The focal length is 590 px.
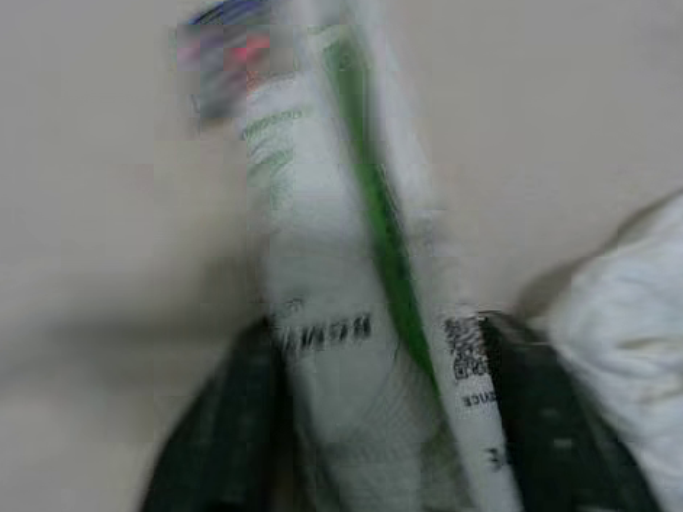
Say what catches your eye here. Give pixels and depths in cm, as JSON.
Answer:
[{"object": "blurry green-striped wrapper", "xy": [340, 319], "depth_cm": 8.6}]

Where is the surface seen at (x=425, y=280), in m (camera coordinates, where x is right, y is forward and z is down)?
(0.012, 0.086, 0.003)

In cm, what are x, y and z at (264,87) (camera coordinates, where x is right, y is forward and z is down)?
(-1.3, 9.7, -2.8)

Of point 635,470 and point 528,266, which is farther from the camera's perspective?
point 528,266

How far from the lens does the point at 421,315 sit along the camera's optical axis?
0.281 feet

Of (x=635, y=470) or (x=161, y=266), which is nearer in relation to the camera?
(x=635, y=470)

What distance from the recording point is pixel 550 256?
0.357ft

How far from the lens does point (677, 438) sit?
9.6 cm

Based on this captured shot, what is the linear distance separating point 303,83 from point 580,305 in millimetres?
57

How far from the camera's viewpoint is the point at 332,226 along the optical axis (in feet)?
0.296

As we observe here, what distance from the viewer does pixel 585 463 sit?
2.75 inches

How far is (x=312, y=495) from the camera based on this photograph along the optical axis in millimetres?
89

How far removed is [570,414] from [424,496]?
0.024 m

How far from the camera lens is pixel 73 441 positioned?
3.83 inches

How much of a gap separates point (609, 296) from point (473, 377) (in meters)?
0.028

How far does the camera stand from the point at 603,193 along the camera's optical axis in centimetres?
12.2

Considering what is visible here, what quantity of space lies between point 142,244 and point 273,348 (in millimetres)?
37
